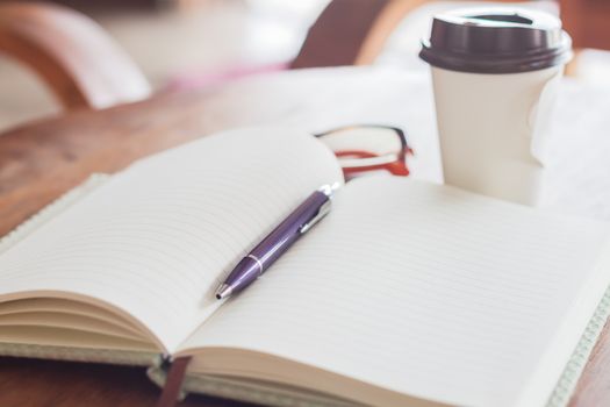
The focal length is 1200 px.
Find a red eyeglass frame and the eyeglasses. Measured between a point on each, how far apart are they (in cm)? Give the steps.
Red eyeglass frame: at (363, 154), depth ≈ 79.1 cm
Eyeglasses: at (368, 149), depth ≈ 79.2 cm
Gap in the image plane ≈ 0.5 cm
Depth gap = 79.2 - 79.1 = 0.1 cm
Total distance = √(gap in the image plane² + depth gap²) = √(0.5² + 0.1²) = 0.5 cm
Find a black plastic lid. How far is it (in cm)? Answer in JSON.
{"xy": [496, 41], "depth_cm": 66.4}
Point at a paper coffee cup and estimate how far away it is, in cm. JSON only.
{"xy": [496, 97], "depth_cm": 67.9}
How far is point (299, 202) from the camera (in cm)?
68.9
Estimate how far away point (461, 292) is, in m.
0.611
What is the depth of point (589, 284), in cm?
62.5
